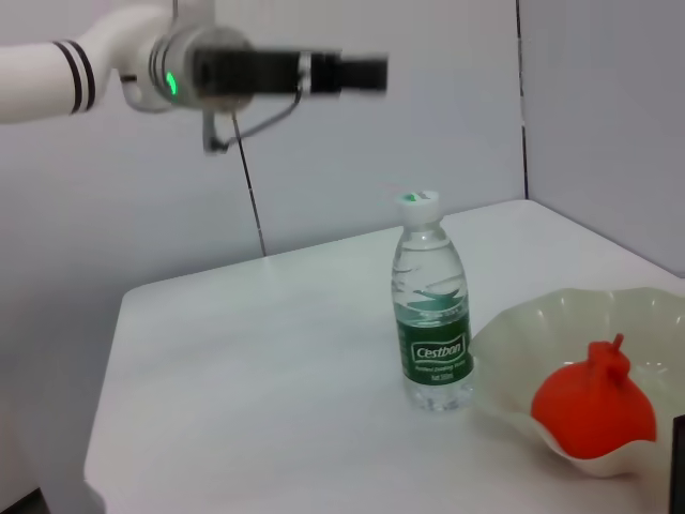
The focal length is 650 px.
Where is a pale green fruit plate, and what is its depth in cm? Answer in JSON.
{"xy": [512, 346], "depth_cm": 54.0}
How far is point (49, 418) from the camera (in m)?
0.941
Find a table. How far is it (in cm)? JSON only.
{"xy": [289, 364], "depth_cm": 64.4}
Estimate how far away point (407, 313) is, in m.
0.507
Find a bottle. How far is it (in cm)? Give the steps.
Position in the image: (431, 321)
Endpoints: (420, 193), (440, 410)
Apparent span = √((440 - 420)² + (410 - 193)²) = 218 px
Physical span ≈ 18.1 cm
Distance from the camera = focal length × physical span / apparent span = 650 × 18.1 / 218 = 54.0 cm
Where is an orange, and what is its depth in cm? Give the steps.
Position in the image: (593, 403)
Endpoints: (571, 364), (609, 452)
Apparent span = √((609 - 571)² + (452 - 364)²) = 96 px
Physical span ≈ 6.9 cm
Distance from the camera = focal length × physical span / apparent span = 650 × 6.9 / 96 = 46.7 cm
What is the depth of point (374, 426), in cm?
53.4
